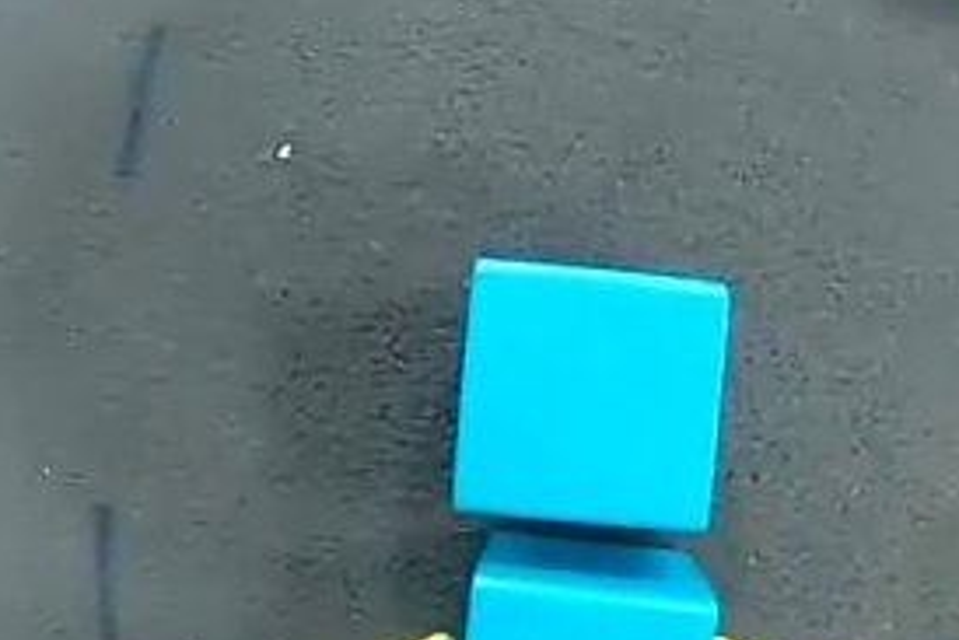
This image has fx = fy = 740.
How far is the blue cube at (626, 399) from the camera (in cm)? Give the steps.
Physical size: about 3.0 cm
Edges: (465, 385), (723, 408)
Size in pixels = sqrt((723 - 465)^2 + (408 - 385)^2) = 259 px
Distance = focal length * physical size / size in pixels = 740 * 3.0 / 259 = 8.6 cm
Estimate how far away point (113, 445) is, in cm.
11.1
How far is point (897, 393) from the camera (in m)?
0.115
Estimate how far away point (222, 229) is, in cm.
11.2
